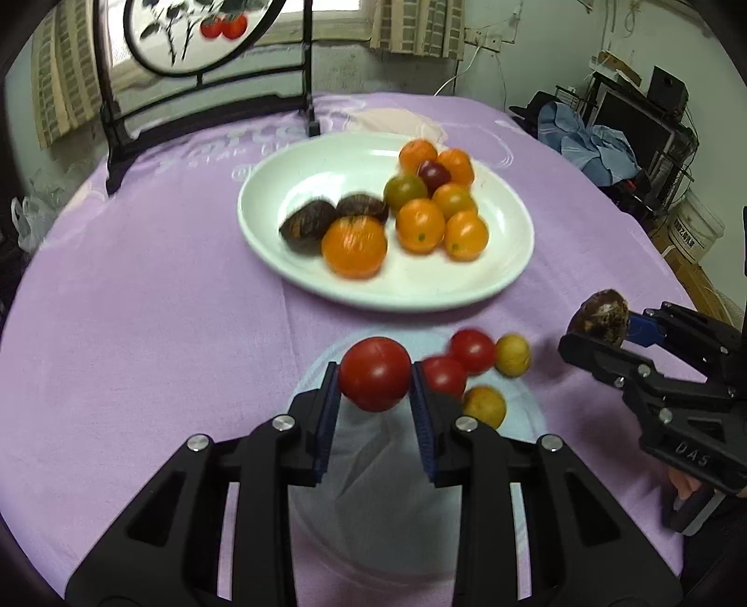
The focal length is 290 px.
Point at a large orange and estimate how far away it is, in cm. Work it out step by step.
Position in the image: (354, 245)
Edges: (321, 247), (387, 247)
Size in pixels = 387 − 321 = 66 px
Physical size ≈ 4.2 cm
Depth = focal length × physical size / size in pixels = 290 × 4.2 / 66 = 18.5 cm
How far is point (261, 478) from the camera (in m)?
0.053
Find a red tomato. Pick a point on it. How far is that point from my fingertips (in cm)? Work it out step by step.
Where the fingertips would meet: pixel (372, 371), depth ≈ 13.1 cm
Red tomato: pixel (374, 370), depth ≈ 10.4 cm
Forward = object depth − fingertip depth = 10.4 − 13.1 = -2.7 cm
Right of the fingertips ≈ 0.1 cm
Down from the fingertips ≈ -0.8 cm
Total distance = √(forward² + right² + down²) = √((-2.7)² + 0.1² + (-0.8)²) = 2.8 cm
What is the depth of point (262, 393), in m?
0.148
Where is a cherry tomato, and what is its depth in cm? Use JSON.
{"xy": [444, 374], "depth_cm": 14.2}
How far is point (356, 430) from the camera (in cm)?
14.3
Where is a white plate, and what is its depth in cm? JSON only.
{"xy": [335, 165], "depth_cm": 28.7}
